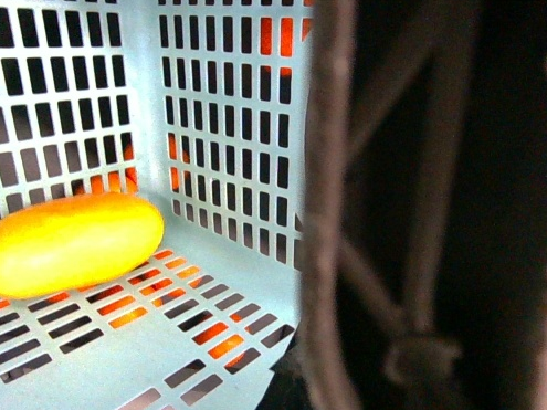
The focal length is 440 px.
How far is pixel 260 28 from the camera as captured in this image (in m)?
0.25

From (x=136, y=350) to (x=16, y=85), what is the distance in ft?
0.55

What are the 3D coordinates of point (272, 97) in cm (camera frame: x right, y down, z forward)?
(0.0, -5.9, 24.4)

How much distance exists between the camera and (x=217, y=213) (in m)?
0.32

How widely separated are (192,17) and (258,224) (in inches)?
5.39

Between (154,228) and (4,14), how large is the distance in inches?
5.94

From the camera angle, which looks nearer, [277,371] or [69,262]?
[277,371]

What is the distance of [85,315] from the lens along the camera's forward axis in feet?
0.90

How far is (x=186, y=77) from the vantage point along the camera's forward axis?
0.30 metres

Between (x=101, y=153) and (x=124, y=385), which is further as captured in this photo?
(x=101, y=153)

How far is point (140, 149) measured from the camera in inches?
13.27

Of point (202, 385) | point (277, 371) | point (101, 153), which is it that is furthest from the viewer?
point (101, 153)

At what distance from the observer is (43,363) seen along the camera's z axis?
0.797 ft

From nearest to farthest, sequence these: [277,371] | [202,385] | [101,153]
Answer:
[277,371] < [202,385] < [101,153]

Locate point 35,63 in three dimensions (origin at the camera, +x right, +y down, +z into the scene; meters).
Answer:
(-0.140, -0.084, 0.269)

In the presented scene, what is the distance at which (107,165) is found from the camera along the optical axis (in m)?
0.33

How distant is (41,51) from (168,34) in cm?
7.6

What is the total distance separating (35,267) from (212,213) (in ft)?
0.38

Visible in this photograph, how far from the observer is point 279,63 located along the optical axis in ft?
0.83

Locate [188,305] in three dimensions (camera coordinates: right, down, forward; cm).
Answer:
(-5.4, 6.4, 28.4)

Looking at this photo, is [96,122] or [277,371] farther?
[96,122]

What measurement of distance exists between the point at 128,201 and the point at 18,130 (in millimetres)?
75

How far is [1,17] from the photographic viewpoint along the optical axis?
25.1cm
